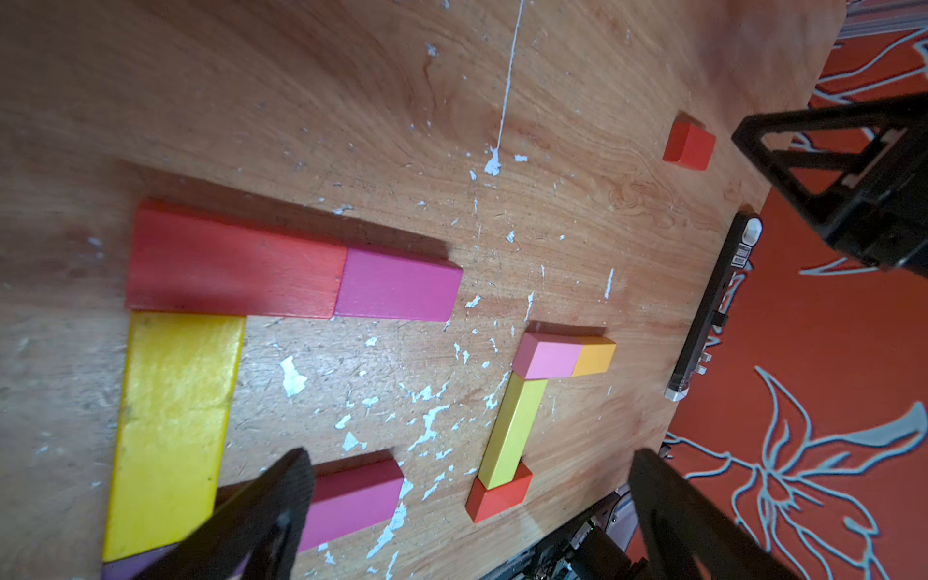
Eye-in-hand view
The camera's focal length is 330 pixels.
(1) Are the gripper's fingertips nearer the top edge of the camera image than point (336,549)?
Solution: Yes
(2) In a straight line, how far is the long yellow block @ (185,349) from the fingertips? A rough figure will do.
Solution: 10 cm
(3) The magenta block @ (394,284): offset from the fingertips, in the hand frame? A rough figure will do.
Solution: 3 cm to the left; 2 cm up; 7 cm forward
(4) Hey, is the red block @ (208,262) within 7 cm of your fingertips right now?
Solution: No
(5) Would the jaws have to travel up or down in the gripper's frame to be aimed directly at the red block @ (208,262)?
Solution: Up
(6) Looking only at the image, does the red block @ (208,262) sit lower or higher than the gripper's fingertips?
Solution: Higher
